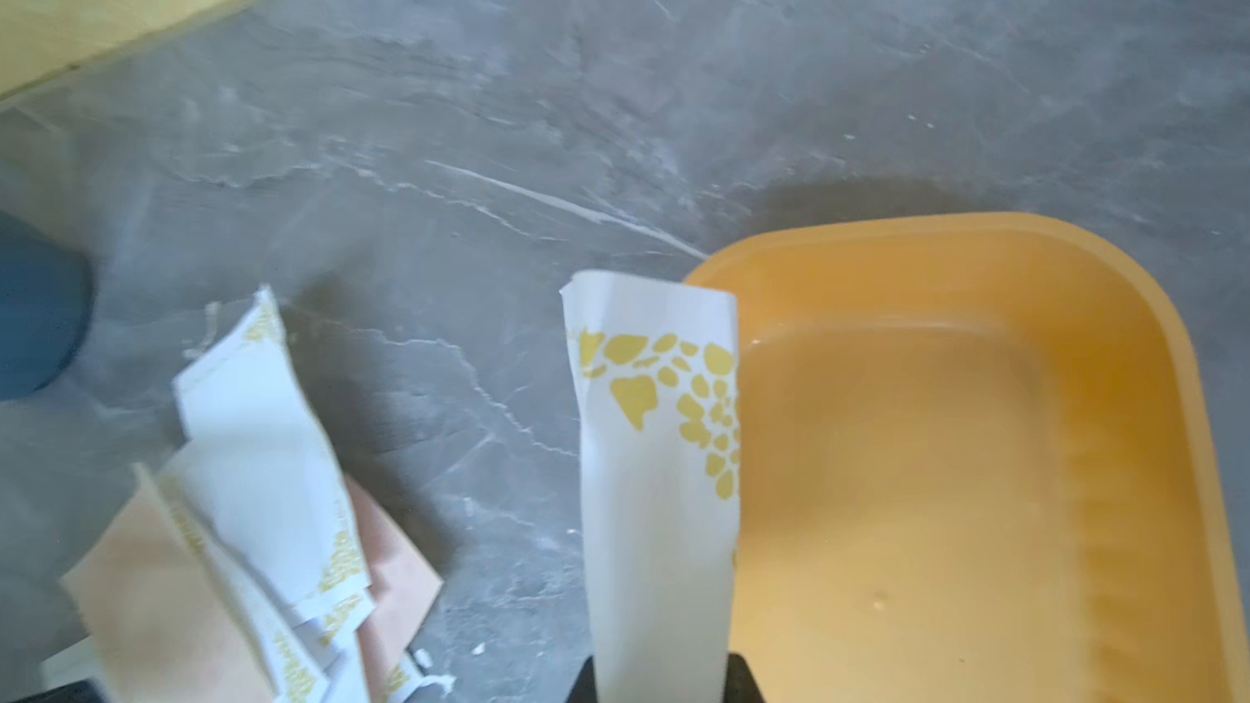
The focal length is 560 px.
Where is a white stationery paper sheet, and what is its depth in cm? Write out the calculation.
Position in the image: (264, 479)
Opposite edges: (211, 349), (316, 617)
Size in pixels = sqrt((316 - 211)^2 + (617 - 349)^2) = 288 px
Real size: about 15.0 cm
Distance = focal length * real size / size in pixels = 560 * 15.0 / 288 = 29.2 cm
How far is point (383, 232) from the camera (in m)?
0.332
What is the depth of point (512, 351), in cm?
29.3
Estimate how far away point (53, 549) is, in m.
0.341
